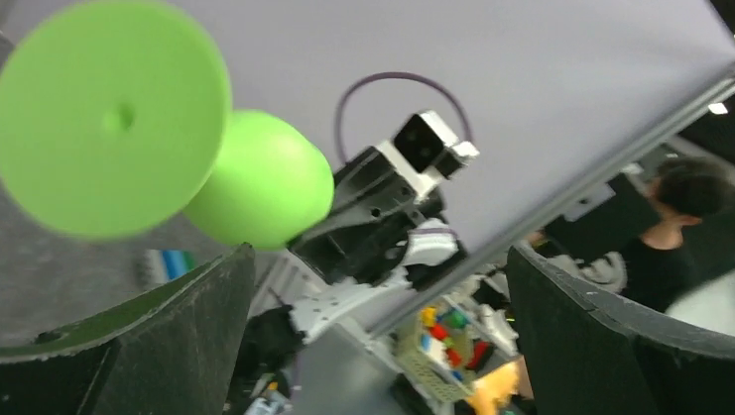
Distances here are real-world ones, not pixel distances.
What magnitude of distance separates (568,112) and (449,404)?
0.767 meters

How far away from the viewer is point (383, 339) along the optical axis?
3.567 feet

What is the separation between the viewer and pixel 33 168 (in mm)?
141

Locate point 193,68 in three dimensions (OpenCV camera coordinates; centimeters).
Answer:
(-5.7, -4.5, 14.1)

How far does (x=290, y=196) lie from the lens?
241mm

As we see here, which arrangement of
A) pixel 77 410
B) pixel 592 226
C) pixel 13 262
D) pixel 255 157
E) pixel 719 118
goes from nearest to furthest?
pixel 77 410, pixel 255 157, pixel 13 262, pixel 592 226, pixel 719 118

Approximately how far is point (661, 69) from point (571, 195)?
268 mm

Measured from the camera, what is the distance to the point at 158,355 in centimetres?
8.6

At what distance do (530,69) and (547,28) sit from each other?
0.240ft

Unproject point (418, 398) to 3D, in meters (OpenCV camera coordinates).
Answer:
(0.120, 0.450, 1.012)

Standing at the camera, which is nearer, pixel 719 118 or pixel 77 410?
pixel 77 410

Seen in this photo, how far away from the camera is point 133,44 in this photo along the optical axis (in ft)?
0.462

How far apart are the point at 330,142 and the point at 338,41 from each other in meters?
0.194

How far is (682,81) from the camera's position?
721mm

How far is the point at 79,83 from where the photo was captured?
5.57 inches

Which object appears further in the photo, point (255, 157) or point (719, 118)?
point (719, 118)

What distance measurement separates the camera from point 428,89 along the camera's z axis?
2.602 ft

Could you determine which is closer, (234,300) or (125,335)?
(125,335)

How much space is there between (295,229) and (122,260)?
1.855 feet

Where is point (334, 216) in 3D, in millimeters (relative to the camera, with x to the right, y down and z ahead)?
(-22, 6, 297)

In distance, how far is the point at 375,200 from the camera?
1.086ft

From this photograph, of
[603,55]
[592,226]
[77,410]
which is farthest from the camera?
[592,226]

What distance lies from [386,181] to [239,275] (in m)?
0.222
